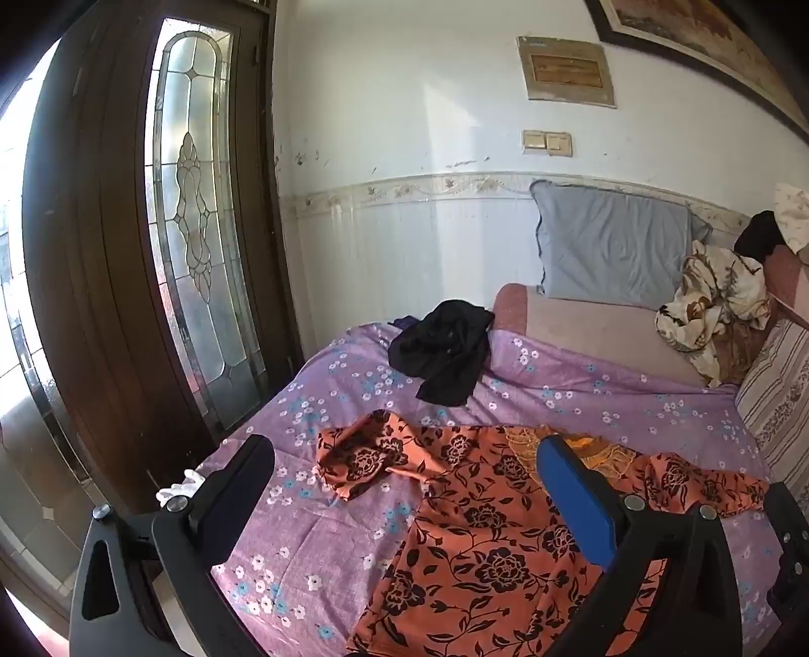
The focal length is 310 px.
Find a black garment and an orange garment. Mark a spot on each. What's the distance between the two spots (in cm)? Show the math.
Black garment: at (445, 349), depth ≈ 84.2 cm
Orange garment: at (487, 573), depth ≈ 32.1 cm
Gap in the image plane ≈ 29.4 cm
Depth gap = 84.2 - 32.1 = 52.1 cm
Total distance = sqrt(gap in the image plane^2 + depth gap^2) = sqrt(29.4^2 + 52.1^2) = 59.8 cm
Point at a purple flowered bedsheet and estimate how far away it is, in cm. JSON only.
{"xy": [307, 562], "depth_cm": 35.3}
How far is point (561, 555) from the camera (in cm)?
30.8
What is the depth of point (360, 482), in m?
0.487
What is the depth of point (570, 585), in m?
0.267
